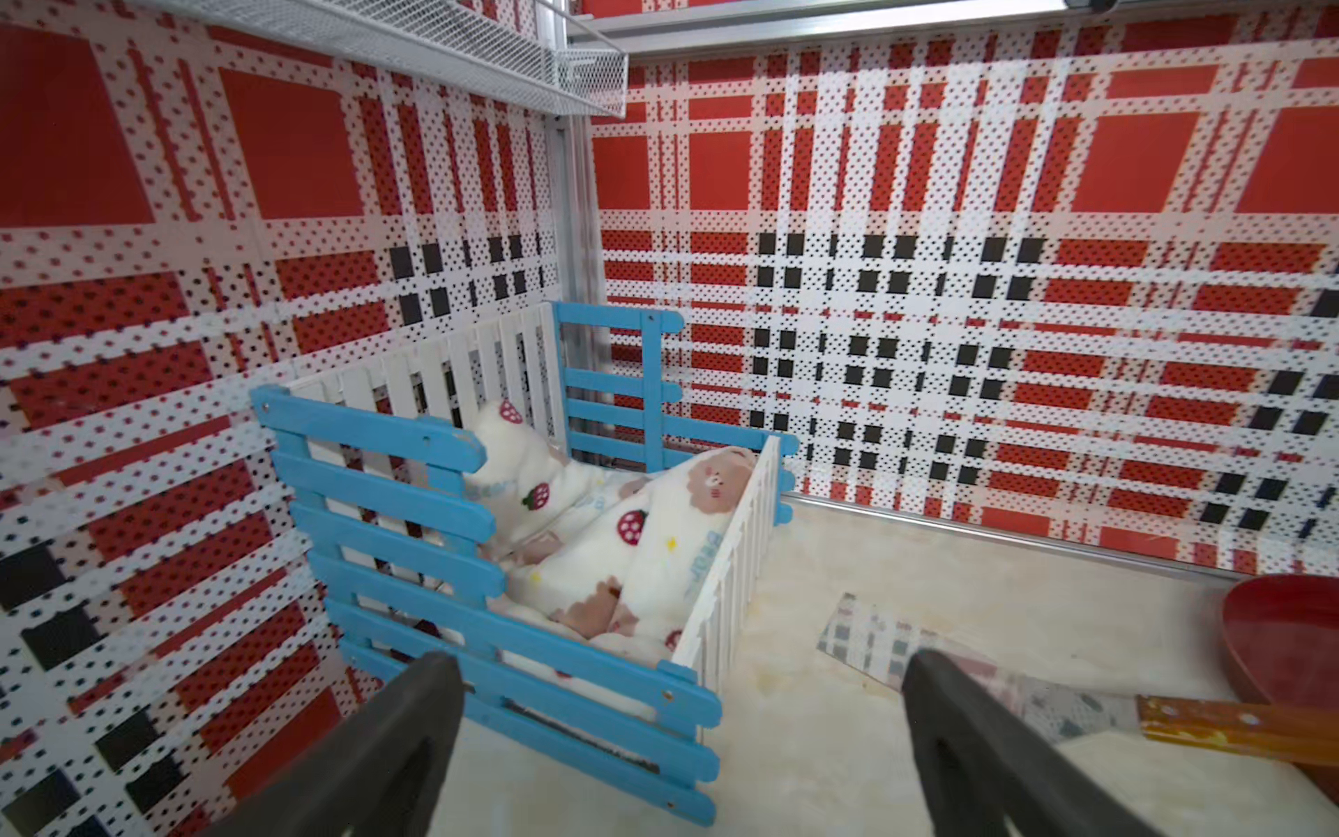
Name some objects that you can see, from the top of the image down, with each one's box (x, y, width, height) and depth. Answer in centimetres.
blue and white crib: [252, 303, 546, 522]; 65.5 cm
white floral blanket: [464, 400, 292, 316]; 36.4 cm
metal spatula: [817, 594, 522, 171]; 36.8 cm

